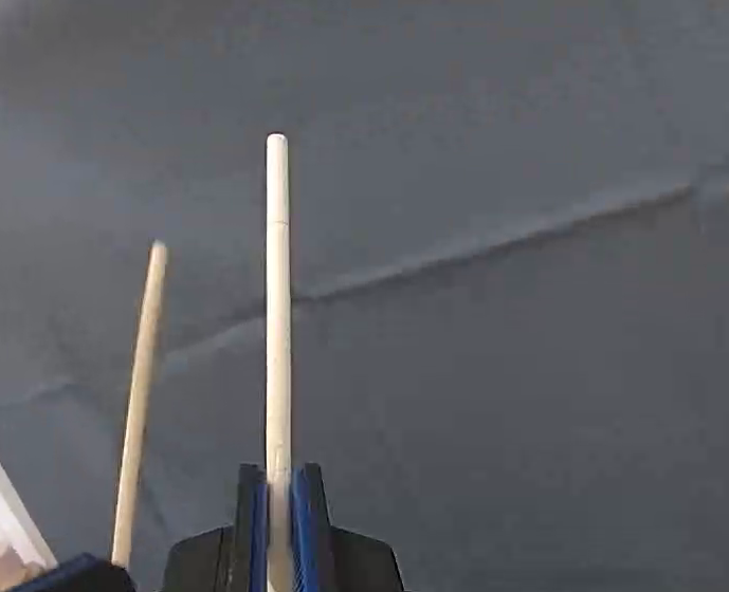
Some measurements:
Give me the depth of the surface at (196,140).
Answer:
34.4cm
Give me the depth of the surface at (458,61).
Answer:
28.7cm
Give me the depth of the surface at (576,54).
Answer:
26.9cm
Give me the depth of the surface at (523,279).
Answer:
31.0cm
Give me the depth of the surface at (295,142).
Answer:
32.6cm
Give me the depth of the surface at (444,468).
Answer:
35.8cm
